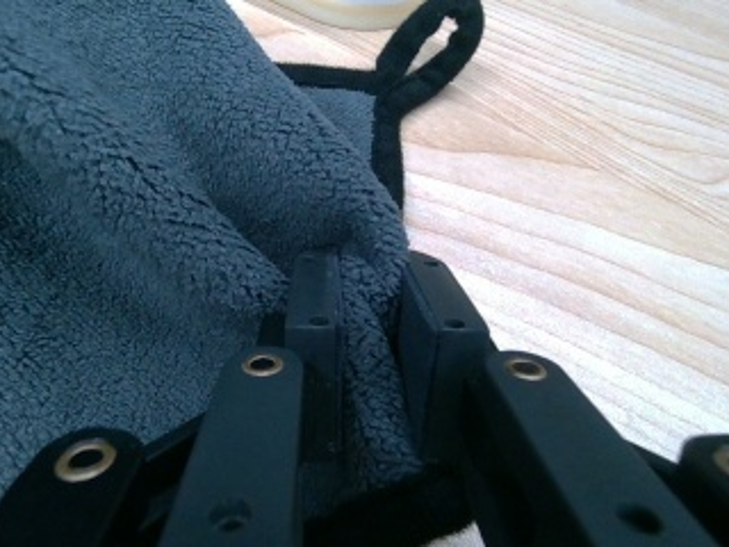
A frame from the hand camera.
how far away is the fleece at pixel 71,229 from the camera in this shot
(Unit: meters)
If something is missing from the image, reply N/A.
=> 0.093 m.
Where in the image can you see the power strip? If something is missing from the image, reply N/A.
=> N/A
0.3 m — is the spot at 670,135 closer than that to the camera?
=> Yes.
